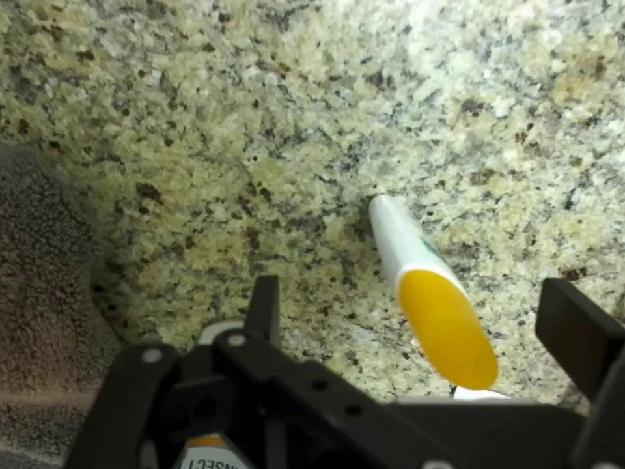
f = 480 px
(1) Relative to the camera, is point (604, 111) nearer than point (174, 440)?
Solution: no
(2) What is the depth value of point (435, 449), in centimetres?
Solution: 7.2 centimetres
(3) Using depth, how far is point (71, 335) from point (435, 449), in centimetres?
Solution: 19.4 centimetres
